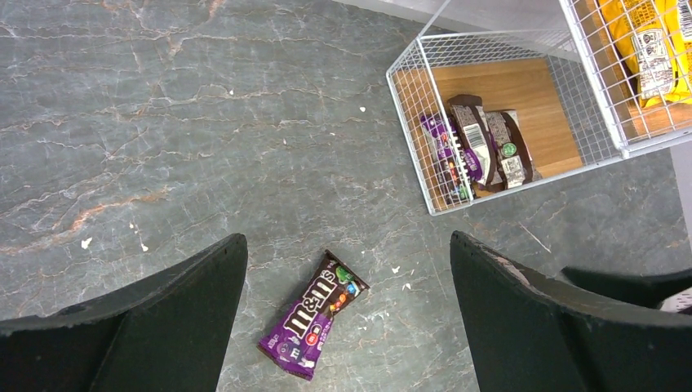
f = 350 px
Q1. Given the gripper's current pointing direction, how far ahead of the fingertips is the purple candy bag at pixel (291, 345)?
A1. 25 mm

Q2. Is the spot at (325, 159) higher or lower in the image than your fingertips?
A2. higher

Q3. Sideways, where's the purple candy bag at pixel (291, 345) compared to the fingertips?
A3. 56 mm left

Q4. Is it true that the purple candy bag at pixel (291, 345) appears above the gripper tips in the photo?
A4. no

